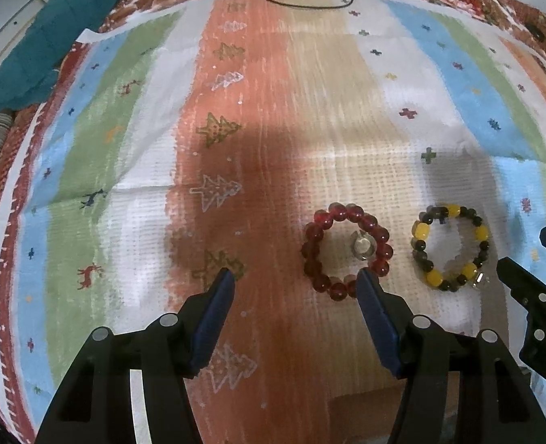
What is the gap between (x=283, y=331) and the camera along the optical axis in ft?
0.54

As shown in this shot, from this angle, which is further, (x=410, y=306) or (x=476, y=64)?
(x=476, y=64)

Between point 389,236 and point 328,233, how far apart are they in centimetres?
5.1

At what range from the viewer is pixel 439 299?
0.17 m

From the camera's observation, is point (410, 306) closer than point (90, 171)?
Yes

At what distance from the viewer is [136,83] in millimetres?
264

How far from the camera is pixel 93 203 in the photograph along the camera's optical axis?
21.1 centimetres

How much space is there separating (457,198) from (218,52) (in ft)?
1.07

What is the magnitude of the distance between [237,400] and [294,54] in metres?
0.35

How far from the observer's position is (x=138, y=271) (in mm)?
186

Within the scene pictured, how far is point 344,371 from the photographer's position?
156 mm

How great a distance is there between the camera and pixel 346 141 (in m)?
0.21

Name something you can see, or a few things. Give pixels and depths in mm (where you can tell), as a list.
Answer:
- yellow-and-dark bead bracelet (450, 253)
- small silver ring (362, 247)
- teal cloth (67, 21)
- small metal clasp charm (480, 279): 161 mm
- striped cloth (249, 127): 223 mm

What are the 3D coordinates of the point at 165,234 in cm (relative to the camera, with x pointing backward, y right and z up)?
(-19.3, -8.9, -1.1)

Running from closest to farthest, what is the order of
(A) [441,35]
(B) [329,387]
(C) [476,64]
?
(B) [329,387], (C) [476,64], (A) [441,35]

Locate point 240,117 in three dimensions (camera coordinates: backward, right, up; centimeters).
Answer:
(-22.7, -3.3, 10.2)

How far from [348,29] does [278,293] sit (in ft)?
1.18

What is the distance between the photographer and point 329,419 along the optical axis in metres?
0.14
